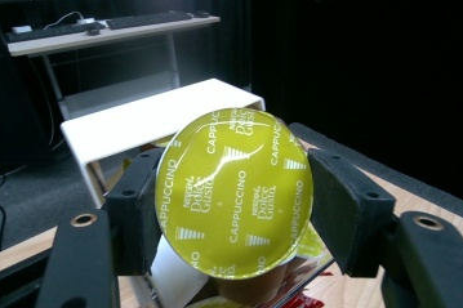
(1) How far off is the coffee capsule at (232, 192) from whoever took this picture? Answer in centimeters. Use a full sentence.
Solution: The distance from the camera to the coffee capsule at (232, 192) is 7.4 cm.
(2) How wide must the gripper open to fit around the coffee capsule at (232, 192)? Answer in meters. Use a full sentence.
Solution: The true width of the coffee capsule at (232, 192) is 0.045 m.
